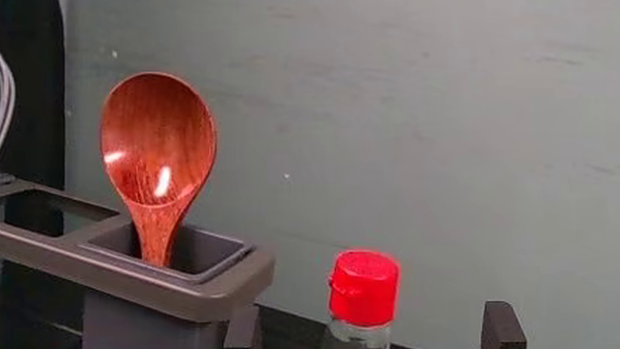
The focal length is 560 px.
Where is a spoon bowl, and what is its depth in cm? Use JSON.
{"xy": [158, 130], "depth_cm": 28.3}
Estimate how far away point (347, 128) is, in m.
0.810
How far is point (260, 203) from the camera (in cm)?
86.8
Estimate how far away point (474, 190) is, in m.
0.766
